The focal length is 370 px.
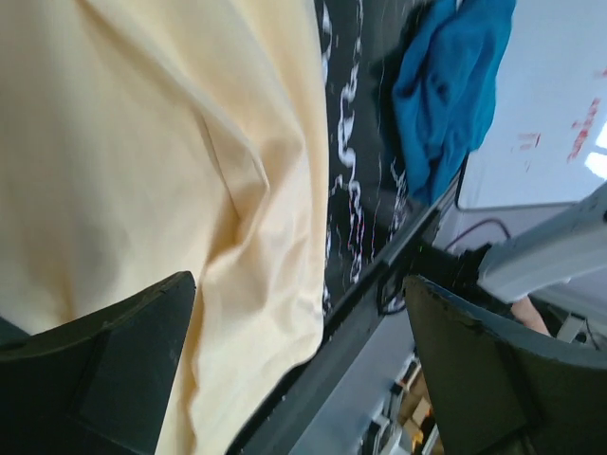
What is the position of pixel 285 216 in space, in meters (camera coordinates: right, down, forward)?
(-0.012, -0.009, 0.227)

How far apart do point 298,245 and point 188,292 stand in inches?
5.07

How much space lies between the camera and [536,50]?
0.461 m

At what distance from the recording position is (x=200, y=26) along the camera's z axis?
13.8cm

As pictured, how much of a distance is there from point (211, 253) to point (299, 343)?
164mm

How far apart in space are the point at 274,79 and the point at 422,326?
131 millimetres

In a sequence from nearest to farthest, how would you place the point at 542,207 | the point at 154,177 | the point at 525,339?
the point at 525,339
the point at 154,177
the point at 542,207

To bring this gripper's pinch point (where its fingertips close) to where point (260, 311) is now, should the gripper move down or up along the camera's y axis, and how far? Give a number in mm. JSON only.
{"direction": "down", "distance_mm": 30}

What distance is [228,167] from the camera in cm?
18.5

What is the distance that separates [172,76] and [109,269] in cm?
7.9

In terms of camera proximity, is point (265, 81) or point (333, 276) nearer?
point (265, 81)

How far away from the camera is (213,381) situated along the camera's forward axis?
0.830 ft

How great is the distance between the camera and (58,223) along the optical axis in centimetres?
12.5

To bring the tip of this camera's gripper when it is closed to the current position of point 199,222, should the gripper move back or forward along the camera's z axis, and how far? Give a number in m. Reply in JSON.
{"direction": "forward", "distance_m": 0.037}

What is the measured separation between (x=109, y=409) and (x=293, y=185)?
0.154 metres

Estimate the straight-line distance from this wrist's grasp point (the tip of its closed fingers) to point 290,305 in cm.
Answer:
14.6

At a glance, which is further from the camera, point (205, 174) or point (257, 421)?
point (257, 421)

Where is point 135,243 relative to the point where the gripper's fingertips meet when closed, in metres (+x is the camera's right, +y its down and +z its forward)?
(-0.069, -0.014, 0.006)

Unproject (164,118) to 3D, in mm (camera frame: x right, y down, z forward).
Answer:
(-56, -45, 147)

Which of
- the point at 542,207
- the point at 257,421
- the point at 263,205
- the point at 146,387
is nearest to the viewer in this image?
the point at 146,387

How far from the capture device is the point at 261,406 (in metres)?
0.359

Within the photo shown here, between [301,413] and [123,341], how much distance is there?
1.299ft

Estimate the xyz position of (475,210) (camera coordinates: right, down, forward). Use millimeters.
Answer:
(298, -35, 643)

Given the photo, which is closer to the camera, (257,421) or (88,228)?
(88,228)

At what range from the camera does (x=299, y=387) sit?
40.2 cm

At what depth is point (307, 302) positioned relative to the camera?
0.321 metres

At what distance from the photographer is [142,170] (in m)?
0.147
